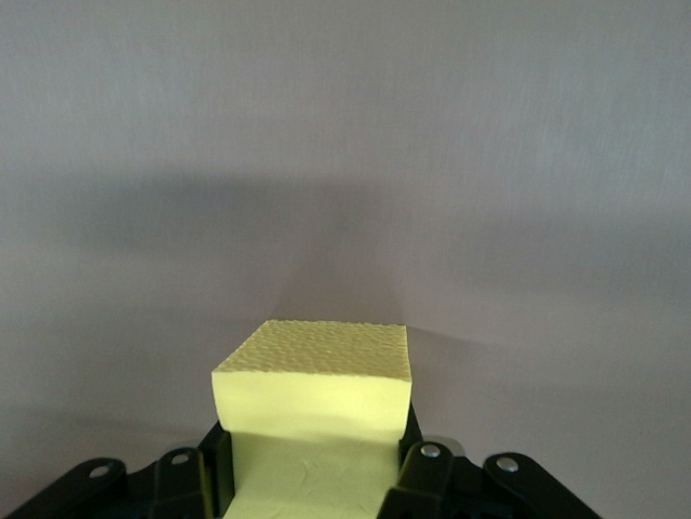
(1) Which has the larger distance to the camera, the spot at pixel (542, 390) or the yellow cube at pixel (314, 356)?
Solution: spot at pixel (542, 390)
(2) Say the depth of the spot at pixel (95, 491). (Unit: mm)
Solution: 97
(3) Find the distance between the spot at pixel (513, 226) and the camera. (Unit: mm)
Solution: 163
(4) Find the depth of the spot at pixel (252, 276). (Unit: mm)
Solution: 176
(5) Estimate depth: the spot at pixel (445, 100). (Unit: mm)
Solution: 156
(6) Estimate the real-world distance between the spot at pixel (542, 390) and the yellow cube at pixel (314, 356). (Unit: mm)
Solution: 105
